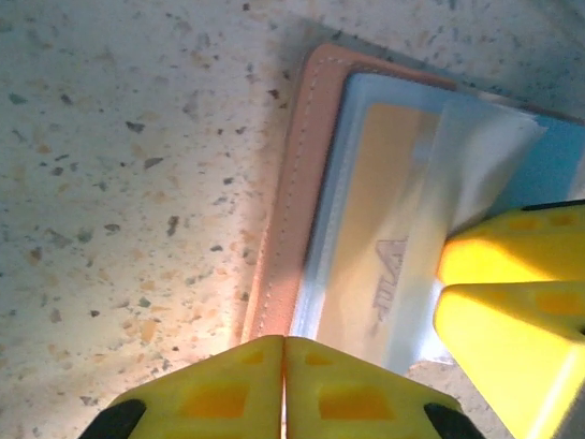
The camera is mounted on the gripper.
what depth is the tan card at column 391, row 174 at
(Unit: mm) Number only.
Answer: 116
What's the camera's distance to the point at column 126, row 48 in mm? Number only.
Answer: 69
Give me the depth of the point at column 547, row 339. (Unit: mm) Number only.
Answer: 94
